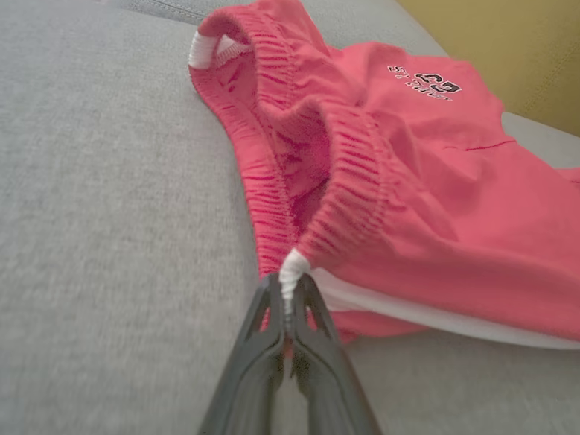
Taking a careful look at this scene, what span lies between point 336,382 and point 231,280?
7.1cm

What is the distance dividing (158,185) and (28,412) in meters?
0.091

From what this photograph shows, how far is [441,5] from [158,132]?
807 mm

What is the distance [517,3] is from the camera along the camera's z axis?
1.984 ft

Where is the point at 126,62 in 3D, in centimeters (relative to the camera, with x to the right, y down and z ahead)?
(-9.5, -9.0, 21.8)

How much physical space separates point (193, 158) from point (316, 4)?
0.475 m

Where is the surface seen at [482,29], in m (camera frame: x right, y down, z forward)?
(0.338, -0.329, 0.662)

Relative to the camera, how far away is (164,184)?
15.3cm

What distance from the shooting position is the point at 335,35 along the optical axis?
1.702 ft

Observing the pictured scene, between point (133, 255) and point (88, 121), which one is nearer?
point (133, 255)

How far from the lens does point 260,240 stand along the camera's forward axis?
138 millimetres

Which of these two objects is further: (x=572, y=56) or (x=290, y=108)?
(x=572, y=56)

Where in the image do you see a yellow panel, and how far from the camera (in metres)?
(554,29), 0.545 metres

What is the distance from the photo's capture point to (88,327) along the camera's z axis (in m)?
0.105

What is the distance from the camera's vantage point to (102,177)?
0.480 feet

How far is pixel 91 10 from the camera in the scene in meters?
0.274

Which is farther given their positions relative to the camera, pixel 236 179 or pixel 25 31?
pixel 25 31

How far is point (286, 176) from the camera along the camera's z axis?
0.160 metres
